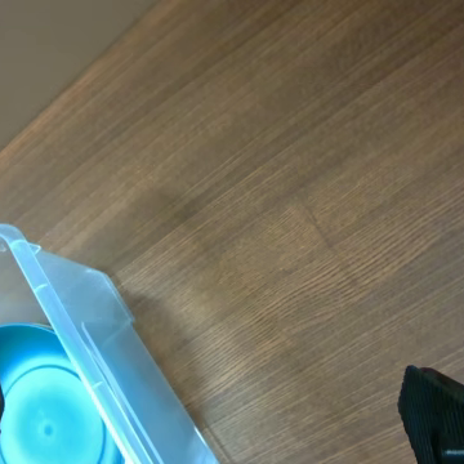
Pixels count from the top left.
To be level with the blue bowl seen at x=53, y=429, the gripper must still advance 19.5 cm.
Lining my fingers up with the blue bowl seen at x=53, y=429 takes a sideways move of 14.5 cm left.
